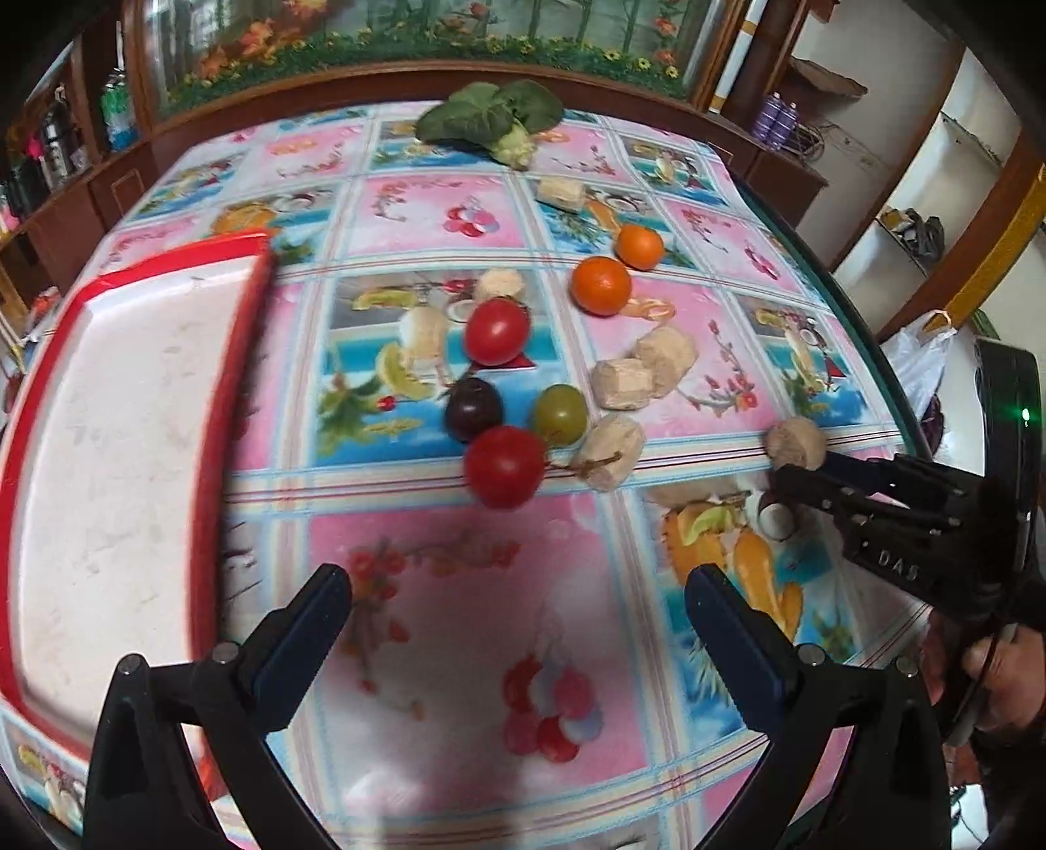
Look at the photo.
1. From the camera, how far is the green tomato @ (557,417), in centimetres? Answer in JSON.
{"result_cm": 16}
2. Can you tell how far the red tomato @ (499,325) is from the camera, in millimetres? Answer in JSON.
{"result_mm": 175}
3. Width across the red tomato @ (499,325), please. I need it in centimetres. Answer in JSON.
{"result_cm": 3}
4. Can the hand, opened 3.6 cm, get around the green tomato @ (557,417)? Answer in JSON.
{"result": true}
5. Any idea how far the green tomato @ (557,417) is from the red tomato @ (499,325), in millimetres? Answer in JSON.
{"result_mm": 50}
